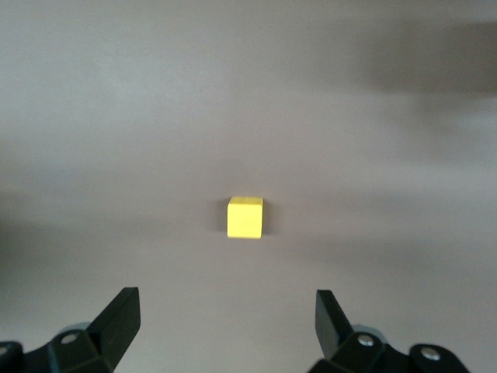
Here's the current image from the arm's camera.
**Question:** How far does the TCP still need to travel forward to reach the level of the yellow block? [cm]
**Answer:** About 26.6 cm along the axis.

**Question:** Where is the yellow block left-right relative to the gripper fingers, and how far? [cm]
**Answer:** Looks like 0.4 cm to the right.

